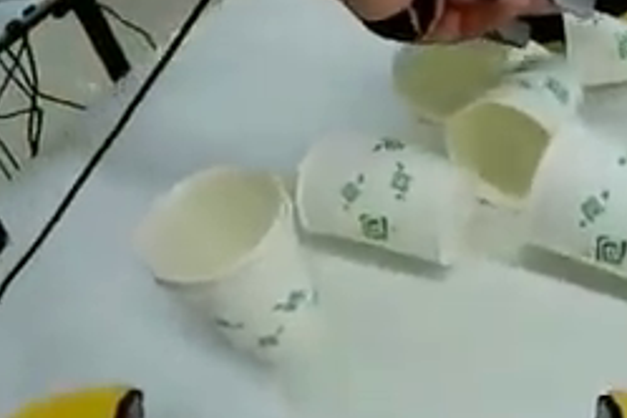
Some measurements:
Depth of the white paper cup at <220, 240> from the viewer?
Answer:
25.5cm
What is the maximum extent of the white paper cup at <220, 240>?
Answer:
9.5cm
